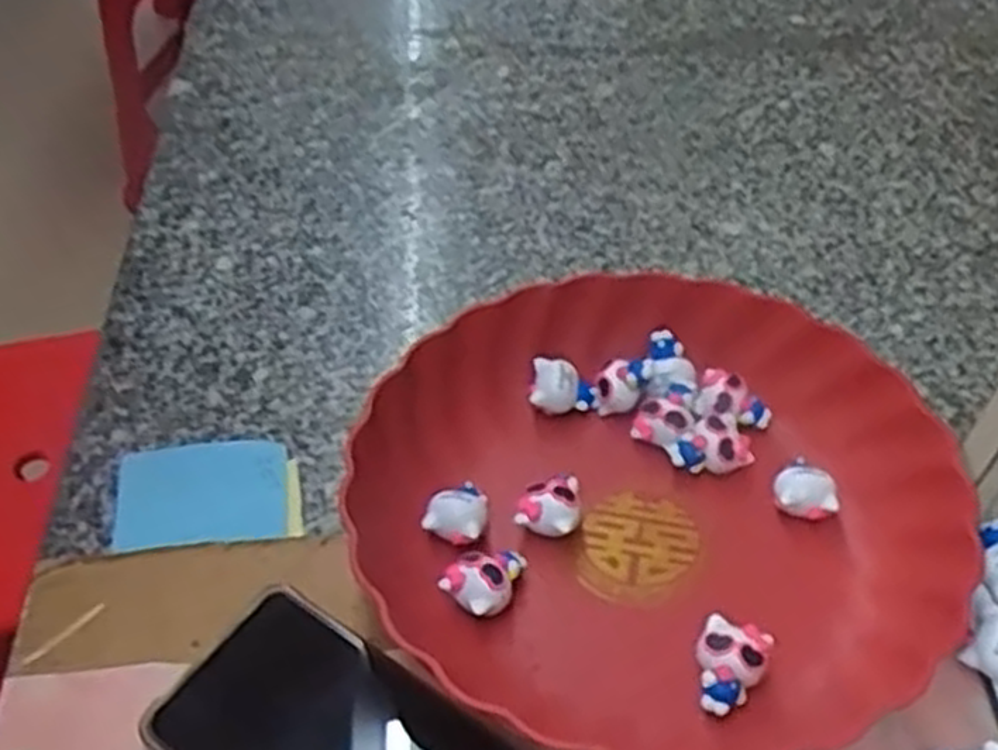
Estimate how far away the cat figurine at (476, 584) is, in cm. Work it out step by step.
Opposite edges: (437, 583), (515, 583)
Physical size ≈ 3.2 cm
Apparent size = 515 − 437 = 78 px
Focal length ≈ 1020 px
Distance from the camera = focal length × physical size ÷ apparent size = 1020 × 3.2 ÷ 78 = 41.8 cm
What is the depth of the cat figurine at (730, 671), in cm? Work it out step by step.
Opposite edges: (746, 624), (714, 716)
Physical size ≈ 3.7 cm
Apparent size = √((746 − 714)² + (716 − 624)²) = 97 px
Distance from the camera = focal length × physical size ÷ apparent size = 1020 × 3.7 ÷ 97 = 38.9 cm
